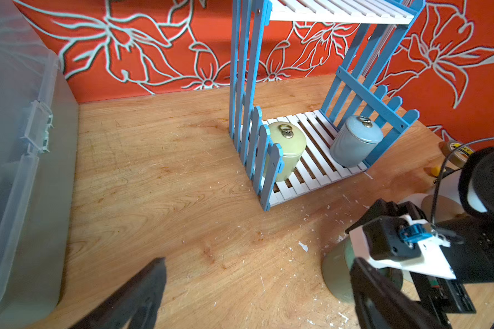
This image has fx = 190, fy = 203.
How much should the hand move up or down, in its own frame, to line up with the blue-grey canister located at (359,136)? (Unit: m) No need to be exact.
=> down by 0.04
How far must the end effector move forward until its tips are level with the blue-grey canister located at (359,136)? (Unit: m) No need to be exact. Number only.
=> 0.30
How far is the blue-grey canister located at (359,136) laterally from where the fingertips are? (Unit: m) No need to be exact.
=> right by 0.21
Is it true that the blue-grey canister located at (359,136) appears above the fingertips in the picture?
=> yes
